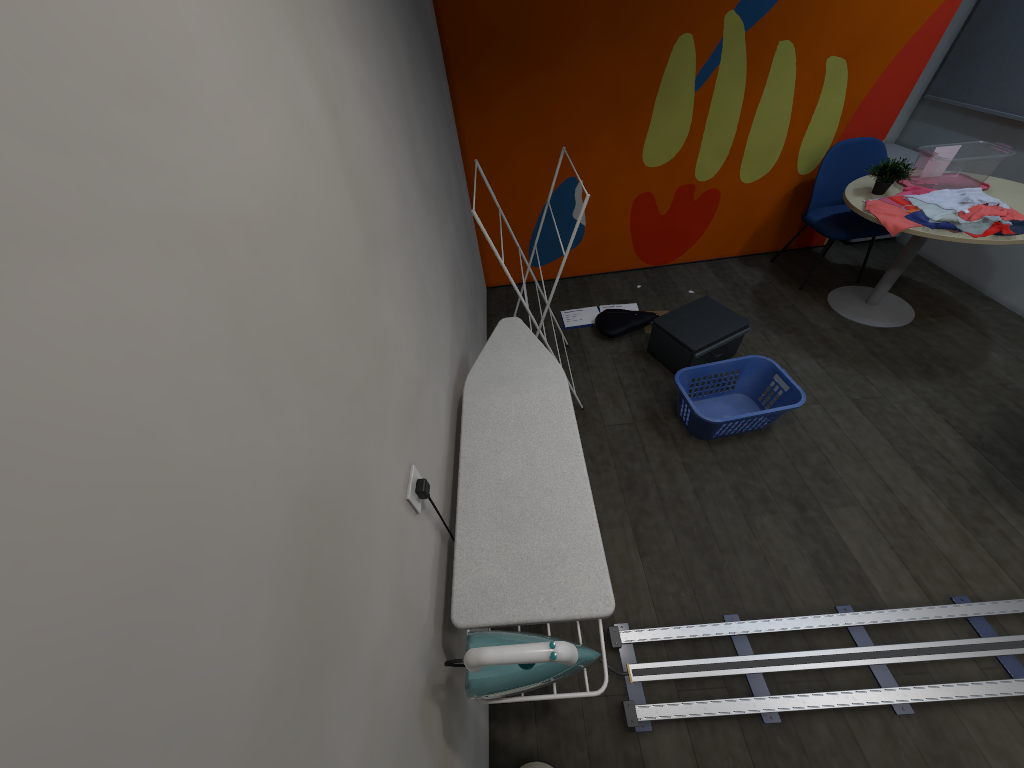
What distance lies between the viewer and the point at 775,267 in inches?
119.94

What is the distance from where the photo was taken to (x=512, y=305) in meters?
3.094

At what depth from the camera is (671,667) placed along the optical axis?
137.0 centimetres

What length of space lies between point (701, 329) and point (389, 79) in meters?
2.023

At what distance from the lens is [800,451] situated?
1.924m

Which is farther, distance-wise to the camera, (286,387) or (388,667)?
(388,667)

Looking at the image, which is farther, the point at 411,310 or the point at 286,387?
the point at 411,310

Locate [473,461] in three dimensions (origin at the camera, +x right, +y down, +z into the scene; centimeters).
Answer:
(-11.7, 23.5, 109.0)

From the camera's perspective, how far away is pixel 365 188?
29.23 inches

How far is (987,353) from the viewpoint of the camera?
2.217m

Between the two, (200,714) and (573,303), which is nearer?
(200,714)

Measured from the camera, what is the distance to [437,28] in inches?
80.37

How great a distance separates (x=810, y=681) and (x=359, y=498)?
70.43 inches

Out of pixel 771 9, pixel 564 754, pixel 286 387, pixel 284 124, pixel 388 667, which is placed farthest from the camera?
pixel 771 9

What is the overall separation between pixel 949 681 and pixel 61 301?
2406 mm

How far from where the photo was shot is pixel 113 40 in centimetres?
27.8

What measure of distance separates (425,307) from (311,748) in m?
0.957

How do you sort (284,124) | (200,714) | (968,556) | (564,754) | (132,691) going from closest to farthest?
1. (132,691)
2. (200,714)
3. (284,124)
4. (564,754)
5. (968,556)

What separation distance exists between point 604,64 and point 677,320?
5.354 feet

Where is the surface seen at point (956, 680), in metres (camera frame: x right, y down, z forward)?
(1.589, 1.060, 1.284)

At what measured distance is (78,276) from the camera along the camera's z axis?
0.785 feet

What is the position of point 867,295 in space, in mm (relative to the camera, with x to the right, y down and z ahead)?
(2635, -656, 2661)

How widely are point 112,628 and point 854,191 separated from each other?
343.0cm
